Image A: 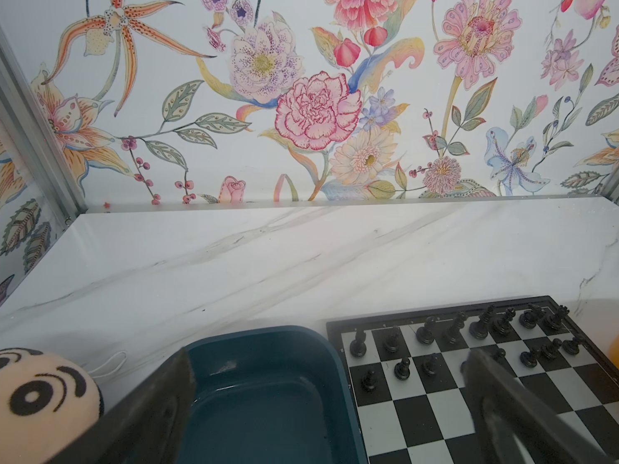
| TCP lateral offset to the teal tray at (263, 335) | left 6 cm |
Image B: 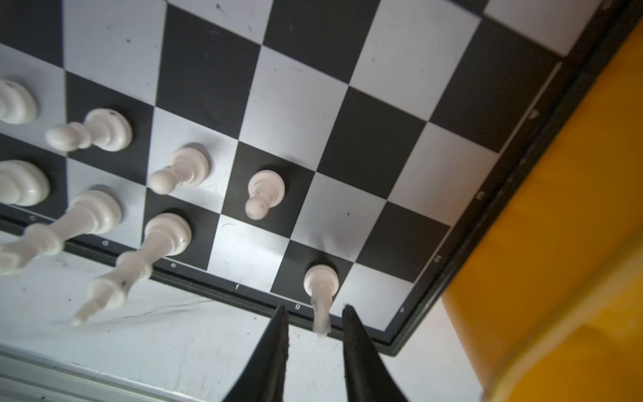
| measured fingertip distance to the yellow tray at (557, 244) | 9 cm |
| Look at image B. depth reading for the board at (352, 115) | 9 cm |
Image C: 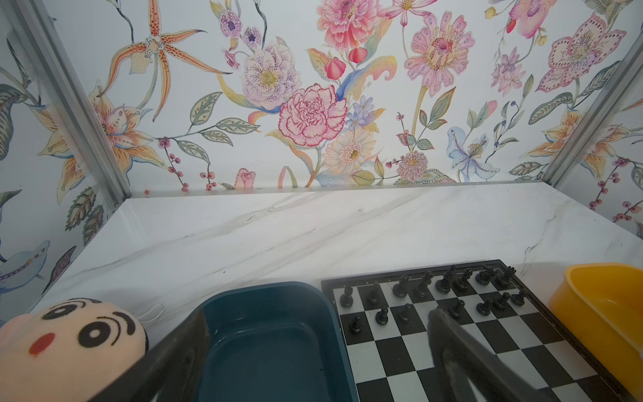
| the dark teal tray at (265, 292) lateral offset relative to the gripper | left 6 cm |
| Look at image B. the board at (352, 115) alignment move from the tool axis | right 2 cm; up 7 cm |
